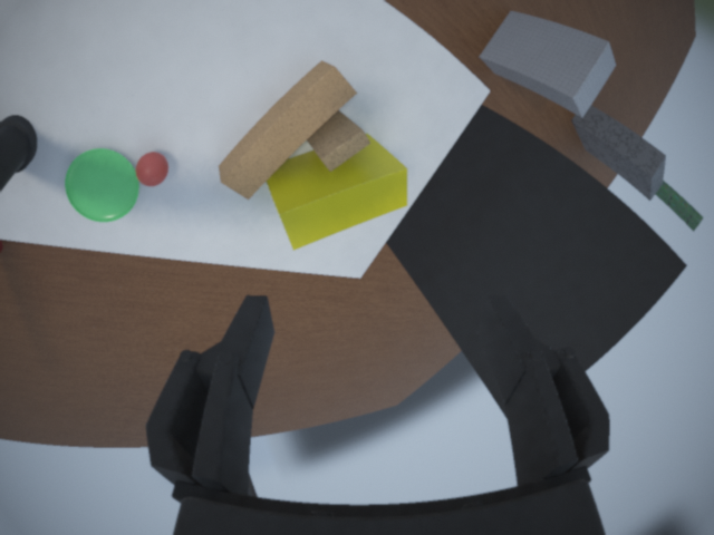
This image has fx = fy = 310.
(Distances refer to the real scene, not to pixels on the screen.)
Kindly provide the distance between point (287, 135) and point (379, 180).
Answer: 5.9 in
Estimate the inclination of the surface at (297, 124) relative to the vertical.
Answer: 90°
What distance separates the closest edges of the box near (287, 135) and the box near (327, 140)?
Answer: 0.7 in
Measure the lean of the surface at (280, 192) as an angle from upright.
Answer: 0°
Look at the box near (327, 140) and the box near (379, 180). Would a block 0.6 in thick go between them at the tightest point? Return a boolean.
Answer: false
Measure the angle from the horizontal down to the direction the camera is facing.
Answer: 37°
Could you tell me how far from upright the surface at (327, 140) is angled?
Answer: 0°
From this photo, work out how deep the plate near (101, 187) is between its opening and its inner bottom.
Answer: 0.3 in
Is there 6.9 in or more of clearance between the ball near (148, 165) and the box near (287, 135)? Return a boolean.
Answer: false
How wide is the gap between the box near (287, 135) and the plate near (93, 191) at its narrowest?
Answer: 5.3 in
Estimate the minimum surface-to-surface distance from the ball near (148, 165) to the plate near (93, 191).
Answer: 0.4 in
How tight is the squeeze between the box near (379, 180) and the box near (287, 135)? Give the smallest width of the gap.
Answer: 0.3 in
